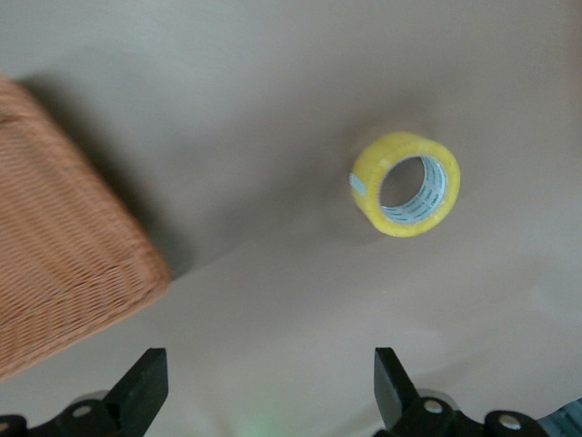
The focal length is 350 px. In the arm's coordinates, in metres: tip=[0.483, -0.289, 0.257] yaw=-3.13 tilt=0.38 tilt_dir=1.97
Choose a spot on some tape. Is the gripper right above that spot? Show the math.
Tape: pixel (409, 218)
Spot straight below the gripper: (249, 183)
Error right in the picture ~ 0.183 m
Error up in the picture ~ -0.050 m
Picture right, in the arm's axes = (cos(yaw), sin(yaw)) = (cos(-3.13), sin(-3.13)) = (-1.000, -0.012)
Picture up, in the arm's axes = (-sin(yaw), cos(yaw)) = (0.012, -1.000)
Move = error right * picture right + error up * picture up = 0.183 * (-1.000, -0.012) + (-0.050) * (0.012, -1.000) = (-0.184, 0.048) m
Target = tip + move = (0.483, -0.289) + (-0.184, 0.048) = (0.299, -0.241) m
Distance to move = sqrt((-0.184)**2 + 0.048**2) = 0.190 m
Lined up (within 0.02 m)? 0.190 >= 0.02, so no
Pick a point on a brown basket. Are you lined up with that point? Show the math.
Brown basket: pixel (82, 268)
Spot straight below the gripper: (249, 183)
Error right in the picture ~ -0.193 m
Error up in the picture ~ -0.083 m
Picture right, in the arm's axes = (cos(yaw), sin(yaw)) = (cos(-3.13), sin(-3.13)) = (-1.000, -0.012)
Picture up, in the arm's axes = (-sin(yaw), cos(yaw)) = (0.012, -1.000)
Move = error right * picture right + error up * picture up = -0.193 * (-1.000, -0.012) + (-0.083) * (0.012, -1.000) = (0.192, 0.085) m
Target = tip + move = (0.483, -0.289) + (0.192, 0.085) = (0.675, -0.204) m
Distance to move = sqrt(0.192**2 + 0.085**2) = 0.210 m
Lined up (within 0.02 m)? 0.210 >= 0.02, so no
